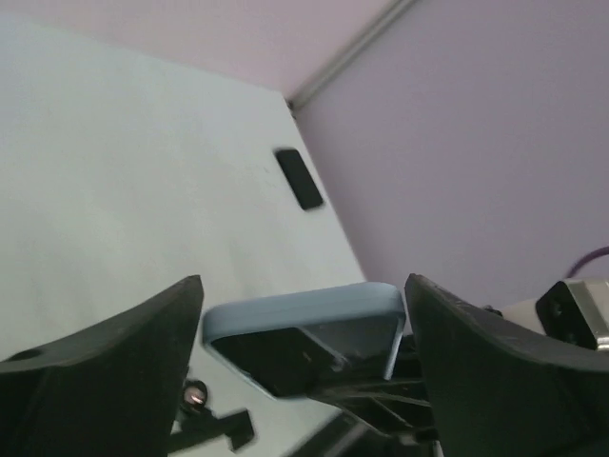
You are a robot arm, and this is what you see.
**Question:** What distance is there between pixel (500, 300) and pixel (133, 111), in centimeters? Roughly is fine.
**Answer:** That's roughly 76 centimeters.

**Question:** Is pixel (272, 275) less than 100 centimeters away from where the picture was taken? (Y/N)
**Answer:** Y

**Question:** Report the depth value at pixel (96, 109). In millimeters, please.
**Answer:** It's roughly 541 millimeters from the lens.

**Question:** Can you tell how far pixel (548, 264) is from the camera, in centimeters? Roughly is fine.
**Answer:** Roughly 69 centimeters from the viewpoint.

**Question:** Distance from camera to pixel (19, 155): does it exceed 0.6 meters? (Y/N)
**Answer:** N

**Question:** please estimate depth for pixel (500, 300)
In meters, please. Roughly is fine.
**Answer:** Pixel (500, 300) sits about 0.74 meters away.

